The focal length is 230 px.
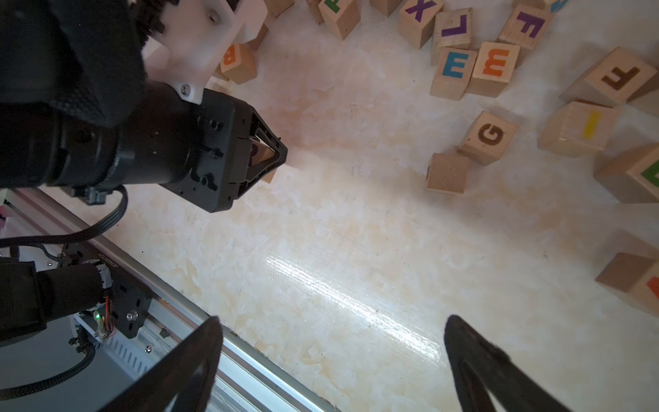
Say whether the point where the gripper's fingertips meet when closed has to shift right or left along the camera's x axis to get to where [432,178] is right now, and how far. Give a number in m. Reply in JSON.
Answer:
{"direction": "right", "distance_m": 0.090}

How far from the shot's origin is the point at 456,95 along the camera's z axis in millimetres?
222

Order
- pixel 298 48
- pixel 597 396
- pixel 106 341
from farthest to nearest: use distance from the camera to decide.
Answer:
1. pixel 106 341
2. pixel 298 48
3. pixel 597 396

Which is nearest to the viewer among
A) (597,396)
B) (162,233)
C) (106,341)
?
(597,396)

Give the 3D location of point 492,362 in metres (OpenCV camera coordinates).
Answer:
(0.048, 0.045, 0.068)

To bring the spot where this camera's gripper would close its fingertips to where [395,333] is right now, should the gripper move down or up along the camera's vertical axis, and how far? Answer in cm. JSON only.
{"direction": "down", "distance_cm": 7.5}

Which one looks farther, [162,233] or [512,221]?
[162,233]

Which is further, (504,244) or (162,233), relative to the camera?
(162,233)

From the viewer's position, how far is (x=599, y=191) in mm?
193

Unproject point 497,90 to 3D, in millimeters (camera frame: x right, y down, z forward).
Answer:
(150, -92, 206)

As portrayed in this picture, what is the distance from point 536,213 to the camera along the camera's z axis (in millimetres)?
205

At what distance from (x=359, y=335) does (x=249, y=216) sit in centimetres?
18.1

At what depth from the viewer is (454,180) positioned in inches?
7.81

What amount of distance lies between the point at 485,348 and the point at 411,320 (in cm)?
17.5

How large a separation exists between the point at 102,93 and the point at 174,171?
69mm

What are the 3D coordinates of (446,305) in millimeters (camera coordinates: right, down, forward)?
(112, 95, 222)

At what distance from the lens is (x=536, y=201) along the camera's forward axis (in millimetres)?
205

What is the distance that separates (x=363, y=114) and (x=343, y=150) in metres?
0.042

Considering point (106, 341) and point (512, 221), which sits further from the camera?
point (106, 341)

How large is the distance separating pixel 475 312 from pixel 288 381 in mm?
214

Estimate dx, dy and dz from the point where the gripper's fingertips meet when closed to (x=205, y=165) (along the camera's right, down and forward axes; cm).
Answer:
(-7.6, -7.0, 4.5)

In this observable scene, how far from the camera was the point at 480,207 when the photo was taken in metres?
0.218

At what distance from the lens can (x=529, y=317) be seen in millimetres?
203

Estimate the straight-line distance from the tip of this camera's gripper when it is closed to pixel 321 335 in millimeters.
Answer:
184

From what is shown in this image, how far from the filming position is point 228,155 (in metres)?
0.137

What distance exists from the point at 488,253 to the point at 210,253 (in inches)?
12.55

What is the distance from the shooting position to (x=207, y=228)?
308 mm
